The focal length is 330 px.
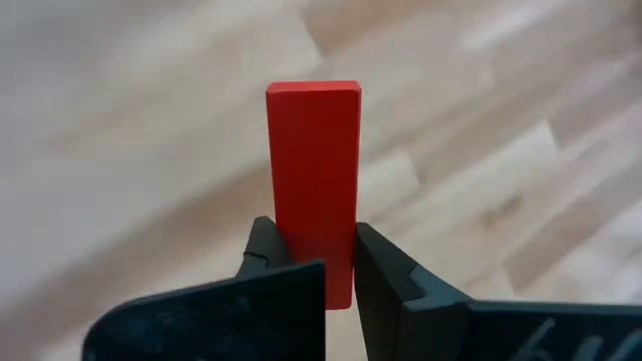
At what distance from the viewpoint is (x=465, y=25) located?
258 mm

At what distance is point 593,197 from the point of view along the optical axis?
307 millimetres

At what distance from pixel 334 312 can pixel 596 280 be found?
26.9 centimetres

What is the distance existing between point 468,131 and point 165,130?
228 millimetres

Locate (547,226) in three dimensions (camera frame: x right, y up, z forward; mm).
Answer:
(205, -39, 295)

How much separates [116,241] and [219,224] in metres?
0.06

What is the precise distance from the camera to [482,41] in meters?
0.26

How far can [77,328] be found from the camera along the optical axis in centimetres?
20.2

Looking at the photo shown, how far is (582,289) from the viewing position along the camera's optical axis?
1.021 ft

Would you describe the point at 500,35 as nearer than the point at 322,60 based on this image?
No

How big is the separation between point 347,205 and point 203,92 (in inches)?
6.17

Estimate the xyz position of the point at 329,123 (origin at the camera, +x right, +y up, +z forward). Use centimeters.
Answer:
(0.2, 1.6, 8.6)

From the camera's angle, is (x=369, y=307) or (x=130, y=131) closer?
(x=369, y=307)

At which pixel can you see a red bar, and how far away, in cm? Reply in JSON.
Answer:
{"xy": [313, 159], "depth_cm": 9.0}

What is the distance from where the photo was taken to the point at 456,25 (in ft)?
0.84

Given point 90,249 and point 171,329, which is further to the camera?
point 90,249

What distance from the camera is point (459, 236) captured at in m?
0.27

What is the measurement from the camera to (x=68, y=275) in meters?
0.20
